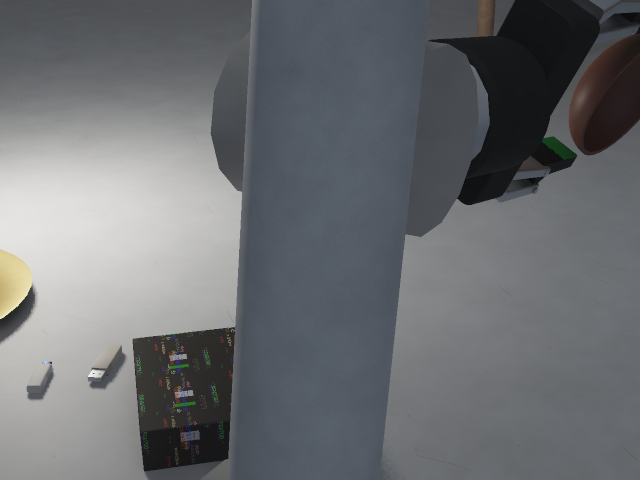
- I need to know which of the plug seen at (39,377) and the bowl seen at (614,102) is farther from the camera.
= plug
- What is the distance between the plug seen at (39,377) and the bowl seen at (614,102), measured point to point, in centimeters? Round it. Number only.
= 50
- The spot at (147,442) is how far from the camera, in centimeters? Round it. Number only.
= 69
